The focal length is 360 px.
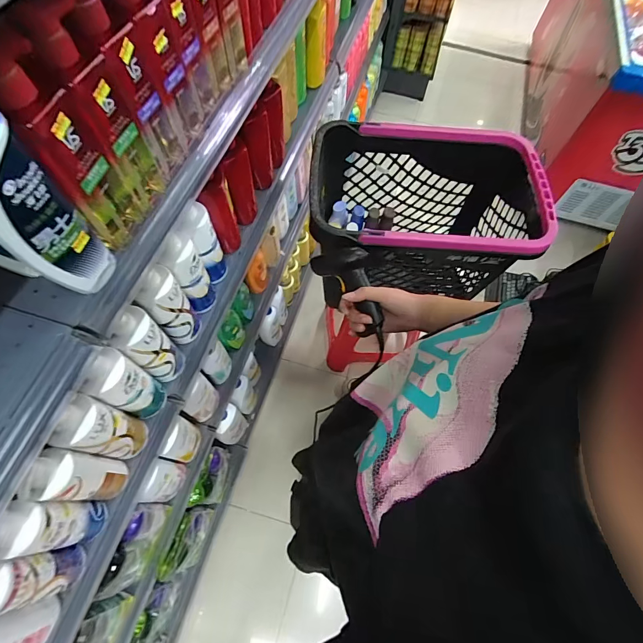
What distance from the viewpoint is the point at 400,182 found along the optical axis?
1075 millimetres

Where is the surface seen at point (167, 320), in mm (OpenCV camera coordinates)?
(-287, -2, 672)

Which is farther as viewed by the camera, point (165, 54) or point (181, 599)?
point (181, 599)

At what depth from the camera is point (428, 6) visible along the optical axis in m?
2.162

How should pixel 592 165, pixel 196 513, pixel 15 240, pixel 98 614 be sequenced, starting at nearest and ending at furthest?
pixel 15 240 → pixel 98 614 → pixel 196 513 → pixel 592 165

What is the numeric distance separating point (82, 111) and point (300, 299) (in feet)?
4.177

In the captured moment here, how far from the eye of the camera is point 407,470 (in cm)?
28.3

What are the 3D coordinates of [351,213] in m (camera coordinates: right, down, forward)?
(0.095, -0.347, 1.157)

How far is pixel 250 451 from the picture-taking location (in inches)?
55.69

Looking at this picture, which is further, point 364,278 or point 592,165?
point 592,165

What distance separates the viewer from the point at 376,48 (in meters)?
2.060

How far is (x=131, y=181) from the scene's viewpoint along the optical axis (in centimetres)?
46.5

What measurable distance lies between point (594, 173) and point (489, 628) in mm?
2059

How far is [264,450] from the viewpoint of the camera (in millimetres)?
1437

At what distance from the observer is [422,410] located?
31.7 cm

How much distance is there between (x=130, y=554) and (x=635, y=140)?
7.503ft

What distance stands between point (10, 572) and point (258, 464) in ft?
3.328

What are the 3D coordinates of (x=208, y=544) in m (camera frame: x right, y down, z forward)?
(-0.358, 0.709, 1.141)

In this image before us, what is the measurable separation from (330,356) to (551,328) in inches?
50.96

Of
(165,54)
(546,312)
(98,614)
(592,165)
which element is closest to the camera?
(546,312)

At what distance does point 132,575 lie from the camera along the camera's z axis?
2.632 ft

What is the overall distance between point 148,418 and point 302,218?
3.182 feet

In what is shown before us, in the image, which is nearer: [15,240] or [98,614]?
[15,240]
